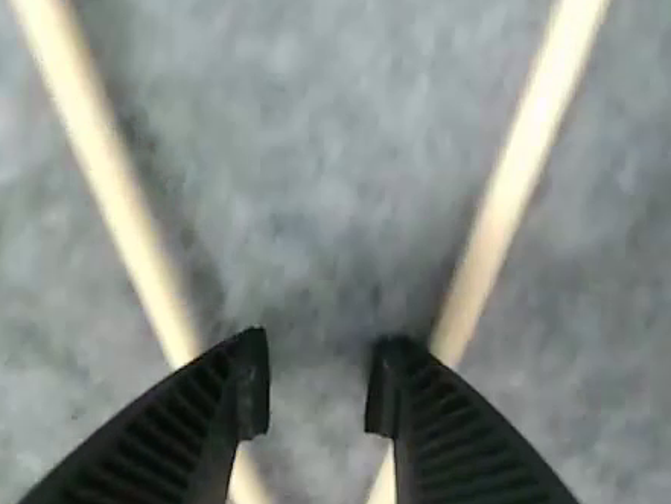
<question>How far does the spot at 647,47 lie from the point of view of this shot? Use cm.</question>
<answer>10.7 centimeters</answer>
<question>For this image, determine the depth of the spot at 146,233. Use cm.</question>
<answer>12.0 centimeters</answer>
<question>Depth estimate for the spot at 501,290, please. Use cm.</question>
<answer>12.7 centimeters</answer>
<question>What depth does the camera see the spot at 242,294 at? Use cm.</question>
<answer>12.9 centimeters</answer>
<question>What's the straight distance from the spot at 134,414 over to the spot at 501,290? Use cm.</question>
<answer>6.7 centimeters</answer>
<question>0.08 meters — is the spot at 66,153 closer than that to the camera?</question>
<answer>No</answer>
